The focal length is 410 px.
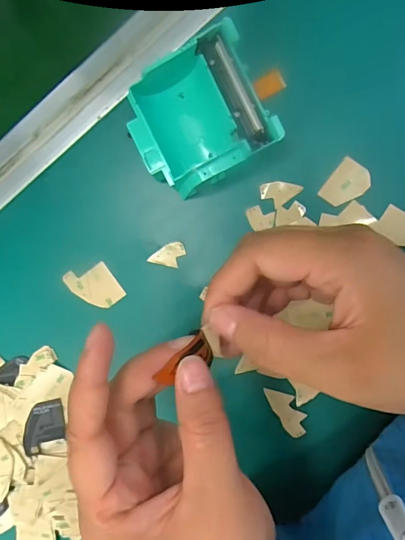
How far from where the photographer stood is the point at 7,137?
0.956ft

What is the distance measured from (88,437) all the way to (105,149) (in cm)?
19.8

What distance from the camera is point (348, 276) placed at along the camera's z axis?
157 mm

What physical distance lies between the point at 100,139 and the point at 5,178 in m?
0.075

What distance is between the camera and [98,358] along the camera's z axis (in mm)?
167

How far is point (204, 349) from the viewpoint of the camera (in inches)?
7.37

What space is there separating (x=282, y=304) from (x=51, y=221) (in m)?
0.184

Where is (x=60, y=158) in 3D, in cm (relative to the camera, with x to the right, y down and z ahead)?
(-10.0, -7.8, 28.8)

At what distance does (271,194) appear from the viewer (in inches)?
10.61

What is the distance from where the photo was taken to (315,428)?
27.6 centimetres

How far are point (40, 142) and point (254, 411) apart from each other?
239mm

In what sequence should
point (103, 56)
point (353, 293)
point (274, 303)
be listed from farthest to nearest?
point (103, 56) → point (274, 303) → point (353, 293)

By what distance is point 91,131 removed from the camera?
284mm

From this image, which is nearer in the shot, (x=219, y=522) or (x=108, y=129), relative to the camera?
(x=219, y=522)

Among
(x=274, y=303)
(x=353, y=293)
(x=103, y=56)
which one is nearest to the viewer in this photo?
(x=353, y=293)

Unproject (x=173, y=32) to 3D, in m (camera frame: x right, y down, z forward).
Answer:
(-0.019, -0.155, 0.267)

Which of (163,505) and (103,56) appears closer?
(163,505)

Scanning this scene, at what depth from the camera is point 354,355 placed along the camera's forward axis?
0.158 metres

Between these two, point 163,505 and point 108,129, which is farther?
point 108,129

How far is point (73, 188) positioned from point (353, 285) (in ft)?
0.714

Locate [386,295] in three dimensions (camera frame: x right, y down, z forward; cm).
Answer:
(6.8, 0.9, 15.2)

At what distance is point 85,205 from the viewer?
30.8cm

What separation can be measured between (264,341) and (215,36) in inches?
6.77
